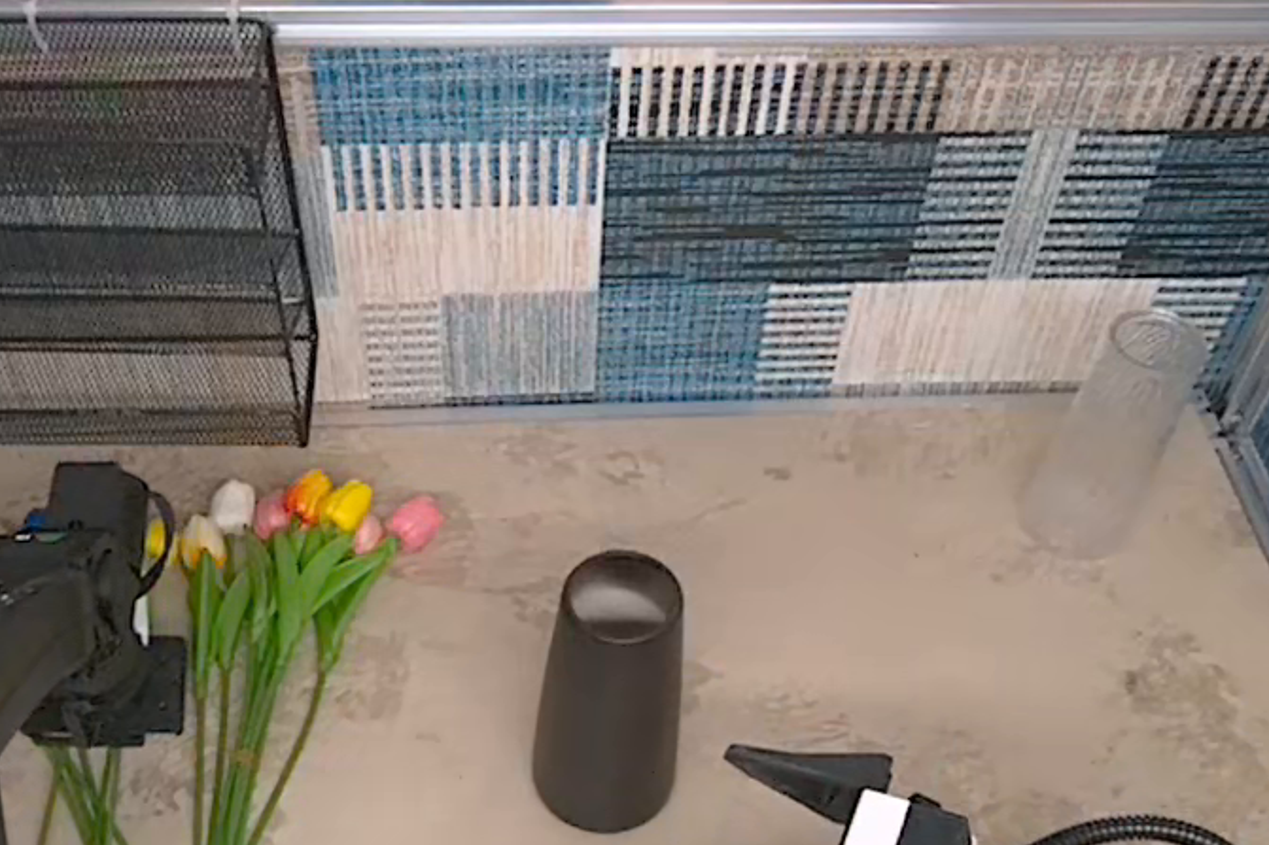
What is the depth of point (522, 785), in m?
1.005
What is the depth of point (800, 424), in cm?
128.4
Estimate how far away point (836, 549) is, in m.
1.151
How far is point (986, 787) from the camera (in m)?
1.011
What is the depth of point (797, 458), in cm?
121.4
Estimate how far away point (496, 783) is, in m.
0.998
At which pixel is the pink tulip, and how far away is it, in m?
(415, 524), 1.128 m
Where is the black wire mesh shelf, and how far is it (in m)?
(16, 252), 1.139 m
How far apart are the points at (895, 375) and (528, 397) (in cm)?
32.8
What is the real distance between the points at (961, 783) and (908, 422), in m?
0.363
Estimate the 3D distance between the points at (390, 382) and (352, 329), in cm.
6.5
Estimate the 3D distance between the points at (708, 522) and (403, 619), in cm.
26.5
